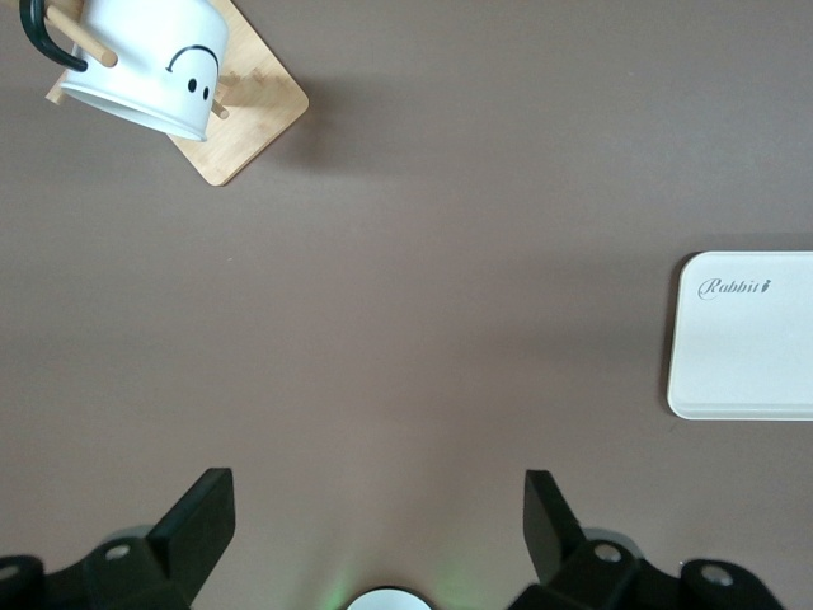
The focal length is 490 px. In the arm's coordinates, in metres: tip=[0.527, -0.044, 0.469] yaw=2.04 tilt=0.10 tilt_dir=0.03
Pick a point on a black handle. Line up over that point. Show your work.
Black handle: pixel (34, 22)
Going straight down, the gripper lands at: (417, 293)
Offset right in the picture ≈ -0.213 m
Offset up in the picture ≈ 0.211 m
Picture right, in the arm's axes = (cos(yaw), sin(yaw)) = (cos(2.04), sin(2.04)) = (-0.452, 0.892)
Picture up, in the arm's axes = (-sin(yaw), cos(yaw)) = (-0.892, -0.452)
Move = offset right × picture right + offset up × picture up = -0.213 × (-0.452, 0.892) + 0.211 × (-0.892, -0.452) = (-0.092, -0.285) m
Goal = tip + move = (0.527, -0.044) + (-0.092, -0.285) = (0.435, -0.329) m
Length of the move = √((-0.092)² + (-0.285)²) = 0.299 m
Lined up to begin with (within 0.02 m)? 0.299 ≥ 0.02, so no
